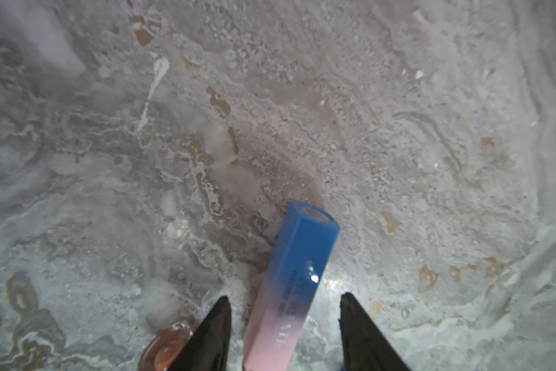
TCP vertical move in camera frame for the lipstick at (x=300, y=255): Up
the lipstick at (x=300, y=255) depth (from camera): 9cm
